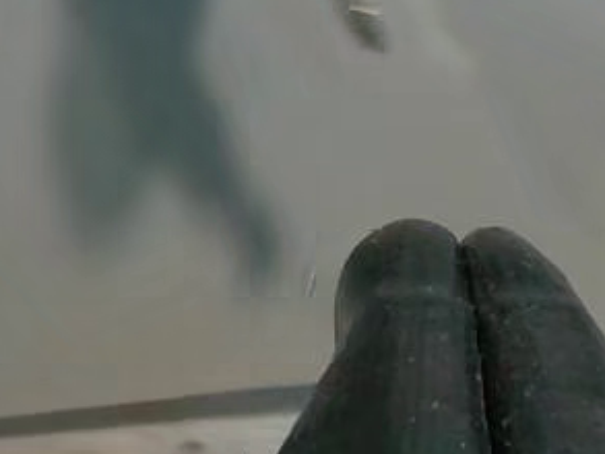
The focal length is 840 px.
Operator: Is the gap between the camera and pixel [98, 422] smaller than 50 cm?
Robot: Yep
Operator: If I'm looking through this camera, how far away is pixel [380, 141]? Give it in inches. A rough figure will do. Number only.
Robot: 8
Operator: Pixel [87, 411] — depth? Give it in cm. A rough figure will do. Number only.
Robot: 21
